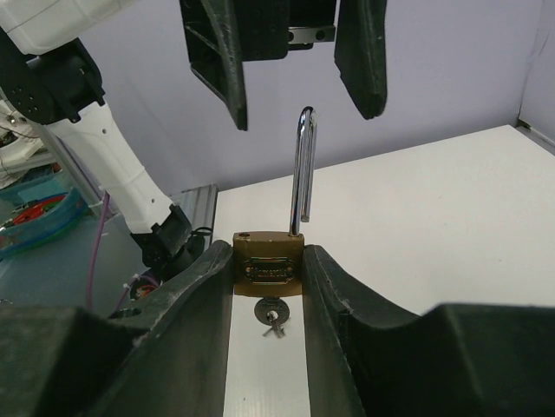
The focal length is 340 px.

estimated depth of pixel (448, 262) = 21 inches
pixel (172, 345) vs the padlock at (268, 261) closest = Pixel (172, 345)
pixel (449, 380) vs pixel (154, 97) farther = Pixel (154, 97)
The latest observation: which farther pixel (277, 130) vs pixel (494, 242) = Pixel (277, 130)
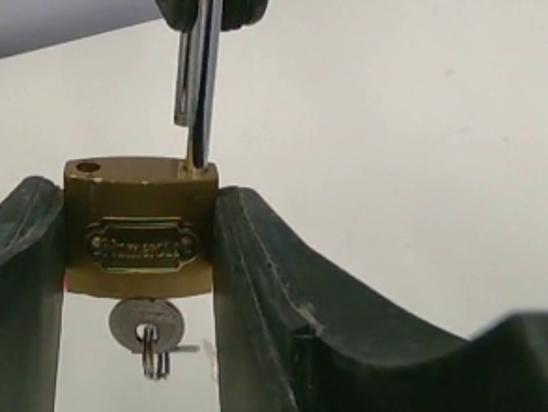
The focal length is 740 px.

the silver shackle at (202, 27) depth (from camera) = 5 inches
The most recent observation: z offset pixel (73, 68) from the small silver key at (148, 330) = 23 inches
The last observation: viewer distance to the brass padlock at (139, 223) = 5 inches
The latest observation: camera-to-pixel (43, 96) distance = 28 inches
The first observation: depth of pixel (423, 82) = 29 inches
